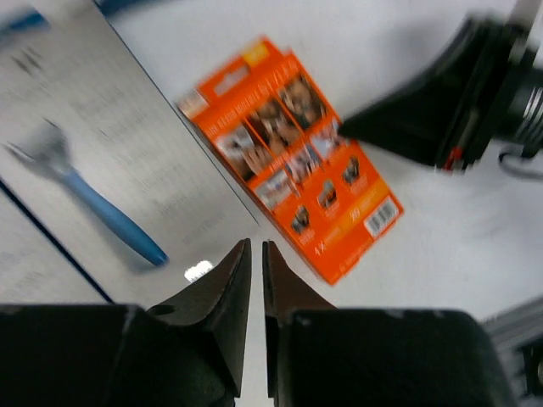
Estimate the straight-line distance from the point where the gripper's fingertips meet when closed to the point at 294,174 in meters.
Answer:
0.119

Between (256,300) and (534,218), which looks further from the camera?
(534,218)

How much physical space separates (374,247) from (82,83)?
0.892 feet

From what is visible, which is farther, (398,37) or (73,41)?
(398,37)

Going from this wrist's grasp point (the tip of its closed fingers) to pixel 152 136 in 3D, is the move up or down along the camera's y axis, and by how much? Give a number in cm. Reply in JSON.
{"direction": "up", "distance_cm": 6.5}

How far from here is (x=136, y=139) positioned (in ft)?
0.719

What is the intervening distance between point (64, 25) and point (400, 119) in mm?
232

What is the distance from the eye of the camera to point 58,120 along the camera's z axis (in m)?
0.205

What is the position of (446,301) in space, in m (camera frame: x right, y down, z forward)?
(0.188, 0.100, 0.351)

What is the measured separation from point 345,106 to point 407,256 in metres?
0.160

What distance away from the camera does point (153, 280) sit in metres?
0.226

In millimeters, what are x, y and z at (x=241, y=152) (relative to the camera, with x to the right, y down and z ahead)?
(-21, -41, 246)

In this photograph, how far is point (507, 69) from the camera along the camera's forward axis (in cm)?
19.1

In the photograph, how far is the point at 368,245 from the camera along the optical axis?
28.2cm

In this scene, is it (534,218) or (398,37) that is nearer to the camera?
(398,37)

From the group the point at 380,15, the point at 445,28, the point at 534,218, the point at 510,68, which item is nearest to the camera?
the point at 510,68

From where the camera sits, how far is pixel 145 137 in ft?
0.724

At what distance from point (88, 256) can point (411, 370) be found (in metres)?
0.226

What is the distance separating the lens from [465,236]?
0.354 m

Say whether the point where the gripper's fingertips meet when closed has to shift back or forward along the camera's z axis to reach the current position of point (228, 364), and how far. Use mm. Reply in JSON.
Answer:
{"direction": "back", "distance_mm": 67}

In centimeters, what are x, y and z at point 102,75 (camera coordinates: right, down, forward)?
(-10.7, -8.4, 21.1)

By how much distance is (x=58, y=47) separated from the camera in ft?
0.665

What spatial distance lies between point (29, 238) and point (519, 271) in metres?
0.475

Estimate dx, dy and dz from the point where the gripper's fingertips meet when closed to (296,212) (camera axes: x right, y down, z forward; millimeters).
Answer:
(26, -13, 110)

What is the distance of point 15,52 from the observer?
0.196m

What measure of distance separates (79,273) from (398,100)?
0.810 ft

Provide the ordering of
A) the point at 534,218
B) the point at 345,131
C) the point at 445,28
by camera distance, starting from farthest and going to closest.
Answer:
the point at 534,218
the point at 445,28
the point at 345,131
